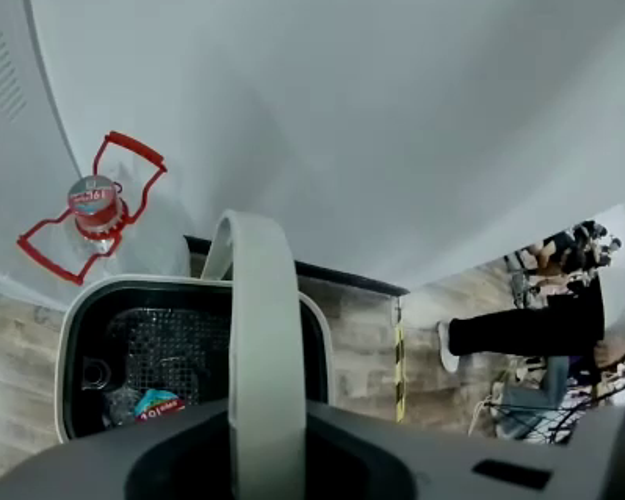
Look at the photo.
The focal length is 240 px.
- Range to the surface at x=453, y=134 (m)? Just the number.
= 0.381
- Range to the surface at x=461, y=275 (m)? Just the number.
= 1.687
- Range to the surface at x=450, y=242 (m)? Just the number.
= 0.702
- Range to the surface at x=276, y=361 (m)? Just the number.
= 0.074
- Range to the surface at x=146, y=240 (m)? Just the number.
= 0.325
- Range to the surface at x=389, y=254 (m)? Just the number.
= 0.781
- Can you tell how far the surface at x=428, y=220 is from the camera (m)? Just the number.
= 0.611
